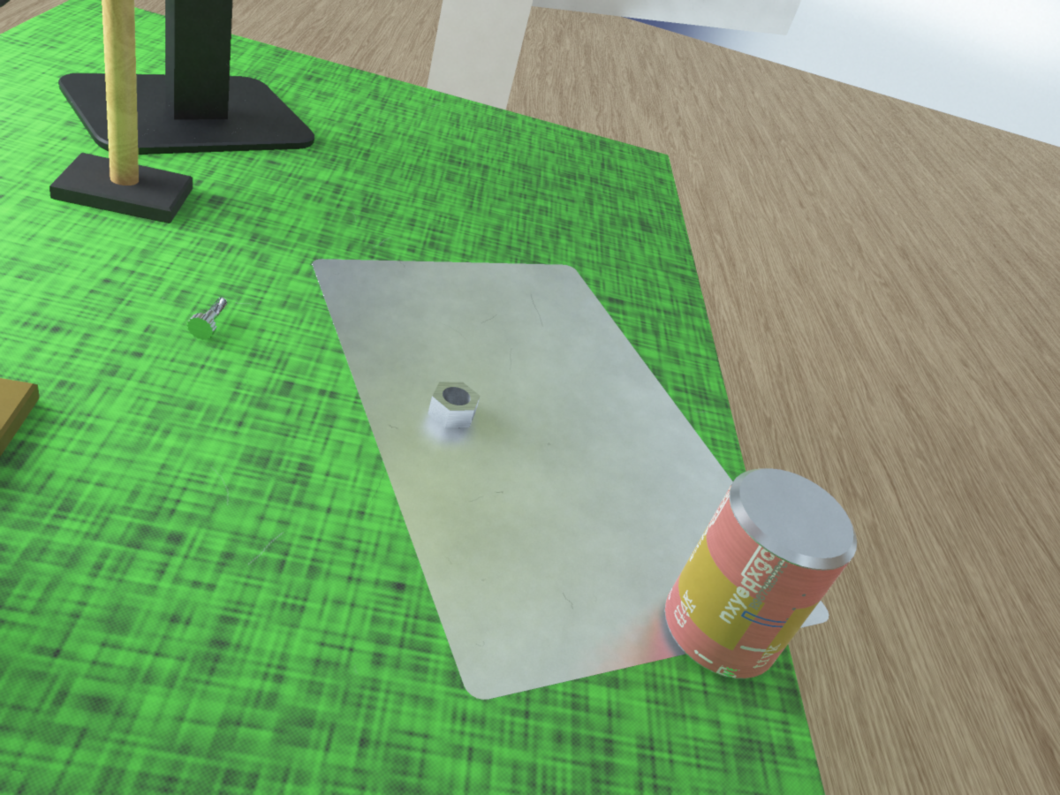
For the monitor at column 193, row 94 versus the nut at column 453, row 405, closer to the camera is the nut.
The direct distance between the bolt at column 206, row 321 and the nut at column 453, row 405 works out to 7.4in.
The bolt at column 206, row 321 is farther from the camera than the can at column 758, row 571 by 6.2in.
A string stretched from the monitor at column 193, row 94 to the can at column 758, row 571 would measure 28.7in.
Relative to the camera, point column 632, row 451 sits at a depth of 25.3in.
